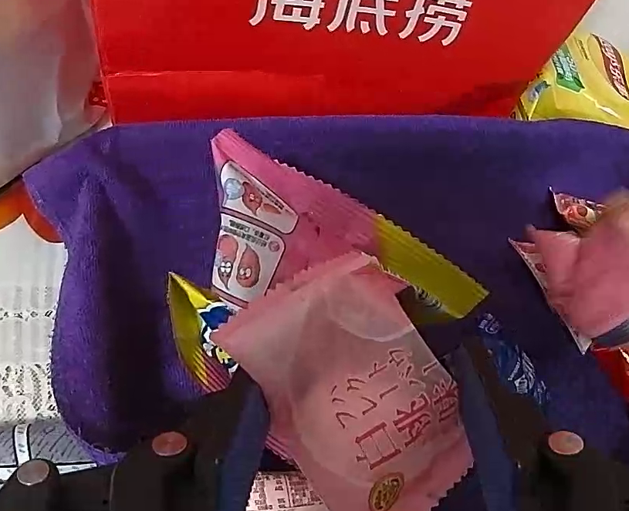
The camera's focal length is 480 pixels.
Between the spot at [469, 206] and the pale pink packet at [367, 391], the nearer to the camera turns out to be the pale pink packet at [367, 391].
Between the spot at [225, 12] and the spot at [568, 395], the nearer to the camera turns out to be the spot at [225, 12].
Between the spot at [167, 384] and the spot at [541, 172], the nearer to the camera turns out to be the spot at [167, 384].
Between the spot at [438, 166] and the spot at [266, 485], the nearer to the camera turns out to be the spot at [266, 485].
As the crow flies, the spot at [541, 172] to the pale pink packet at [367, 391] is 21 centimetres.
